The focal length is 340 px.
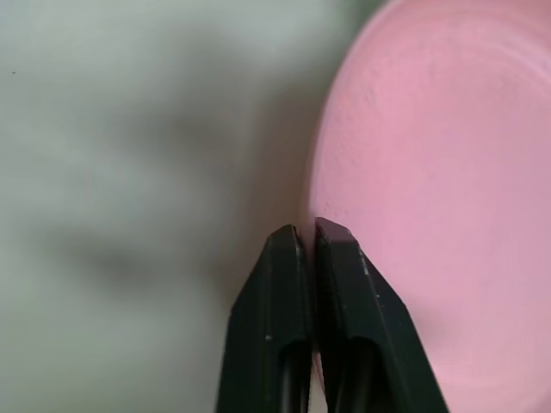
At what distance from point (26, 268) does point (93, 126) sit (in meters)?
0.050

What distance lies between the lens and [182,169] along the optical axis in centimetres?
12.4

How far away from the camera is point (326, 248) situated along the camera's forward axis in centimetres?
7.7

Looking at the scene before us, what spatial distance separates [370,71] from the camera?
121mm

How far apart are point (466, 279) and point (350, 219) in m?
0.058

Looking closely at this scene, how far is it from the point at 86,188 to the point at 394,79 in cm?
11.5

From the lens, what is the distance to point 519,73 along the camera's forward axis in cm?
15.4

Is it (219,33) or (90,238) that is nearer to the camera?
(90,238)

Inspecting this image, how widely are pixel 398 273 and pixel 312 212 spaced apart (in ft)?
0.141

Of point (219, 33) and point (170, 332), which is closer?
point (170, 332)

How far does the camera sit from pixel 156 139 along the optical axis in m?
0.123

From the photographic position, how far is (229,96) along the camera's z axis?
0.137m

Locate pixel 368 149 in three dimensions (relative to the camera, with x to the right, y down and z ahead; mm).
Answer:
(34, -20, 120)

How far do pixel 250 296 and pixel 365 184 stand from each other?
0.227ft

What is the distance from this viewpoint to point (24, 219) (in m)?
0.104

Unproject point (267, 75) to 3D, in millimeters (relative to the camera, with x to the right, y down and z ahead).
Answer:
(-2, -56, 145)

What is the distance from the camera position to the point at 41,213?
0.346ft

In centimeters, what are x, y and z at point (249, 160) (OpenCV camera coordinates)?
(-0.8, -1.8, 13.1)

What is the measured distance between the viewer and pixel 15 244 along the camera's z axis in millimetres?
101

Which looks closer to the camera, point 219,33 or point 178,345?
point 178,345
